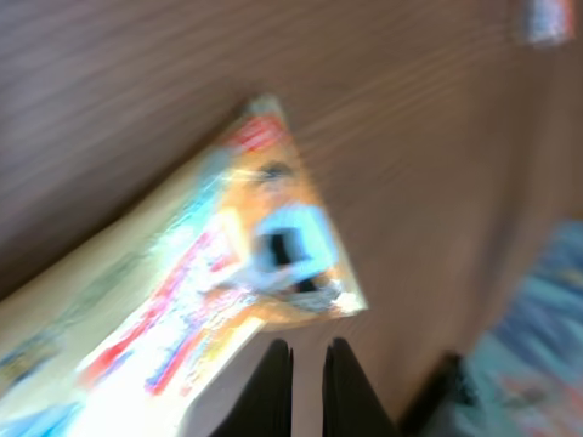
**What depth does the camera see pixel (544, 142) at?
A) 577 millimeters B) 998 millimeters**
A

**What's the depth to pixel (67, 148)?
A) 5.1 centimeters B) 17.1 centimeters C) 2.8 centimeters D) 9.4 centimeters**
B

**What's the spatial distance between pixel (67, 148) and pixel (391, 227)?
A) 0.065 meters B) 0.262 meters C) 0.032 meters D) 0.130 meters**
B

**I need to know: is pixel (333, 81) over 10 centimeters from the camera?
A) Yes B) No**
A

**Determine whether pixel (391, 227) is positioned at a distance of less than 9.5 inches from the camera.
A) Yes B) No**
B

